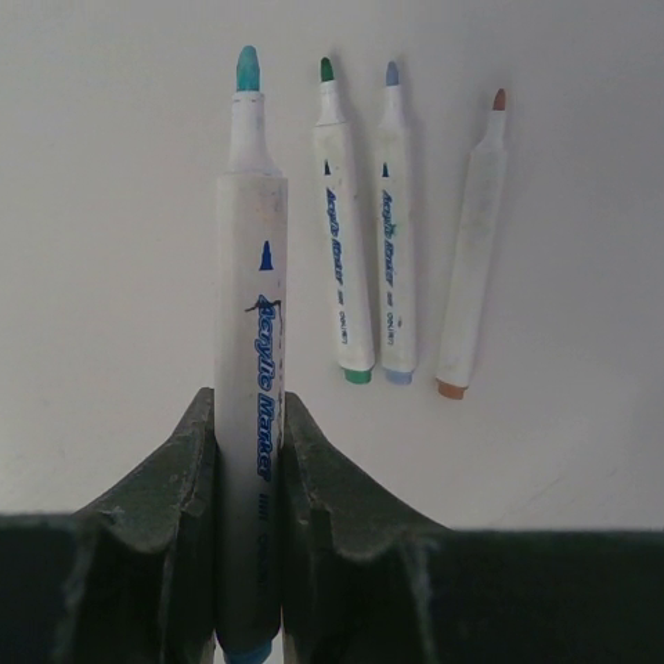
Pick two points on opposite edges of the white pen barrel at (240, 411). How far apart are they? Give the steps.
Physical size ~ 1.2 cm
Edges: (214, 411), (282, 412)
Size in the image = sqrt((282 - 214)**2 + (412 - 411)**2) = 68 px
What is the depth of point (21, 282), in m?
0.197
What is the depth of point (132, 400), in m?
0.217
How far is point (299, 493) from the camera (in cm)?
8.6
